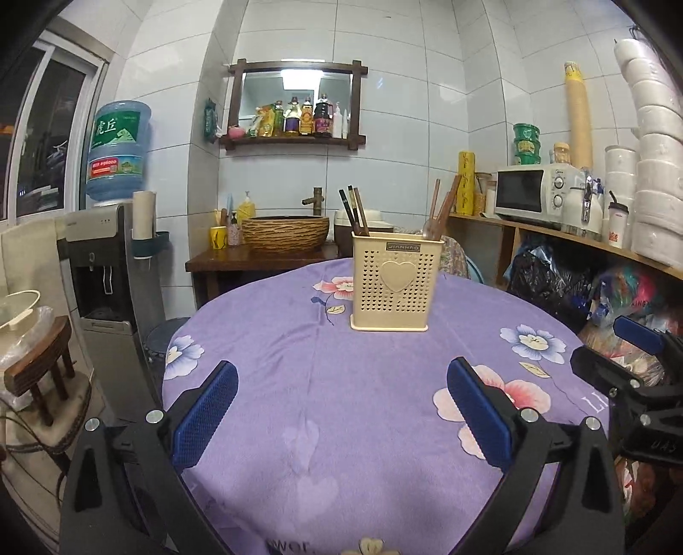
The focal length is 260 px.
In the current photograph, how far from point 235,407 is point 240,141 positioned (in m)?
1.286

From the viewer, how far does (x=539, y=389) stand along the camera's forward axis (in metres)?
0.256

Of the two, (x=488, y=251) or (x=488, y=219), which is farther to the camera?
(x=488, y=251)

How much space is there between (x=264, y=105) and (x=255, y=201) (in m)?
0.531

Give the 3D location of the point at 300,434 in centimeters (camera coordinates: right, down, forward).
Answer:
(-3.9, 13.8, 21.6)

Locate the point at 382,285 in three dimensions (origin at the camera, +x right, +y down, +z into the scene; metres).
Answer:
(0.062, -0.002, 0.400)

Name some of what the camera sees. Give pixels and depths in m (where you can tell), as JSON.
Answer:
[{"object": "purple flowered tablecloth", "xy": [341, 405], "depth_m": 0.258}, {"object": "microwave", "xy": [533, 190], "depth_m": 0.823}, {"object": "water dispenser", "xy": [106, 255]}, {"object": "cream perforated utensil holder", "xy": [395, 281], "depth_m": 0.396}, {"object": "spoon", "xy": [430, 228], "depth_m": 0.421}, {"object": "woven basin", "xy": [284, 232], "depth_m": 0.945}]

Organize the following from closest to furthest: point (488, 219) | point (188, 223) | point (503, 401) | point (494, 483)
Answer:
1. point (503, 401)
2. point (494, 483)
3. point (188, 223)
4. point (488, 219)

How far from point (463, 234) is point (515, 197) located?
558 mm

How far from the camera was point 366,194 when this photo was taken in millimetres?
1365

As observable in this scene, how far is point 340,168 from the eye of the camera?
130.1cm

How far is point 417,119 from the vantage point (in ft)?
4.148

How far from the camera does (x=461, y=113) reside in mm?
1275

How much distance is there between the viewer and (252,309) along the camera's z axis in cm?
47.9

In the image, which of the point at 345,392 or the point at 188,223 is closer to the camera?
the point at 345,392

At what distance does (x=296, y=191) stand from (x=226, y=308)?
0.986 metres

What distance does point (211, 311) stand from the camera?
1.505ft

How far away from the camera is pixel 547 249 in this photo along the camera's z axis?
2.480 ft
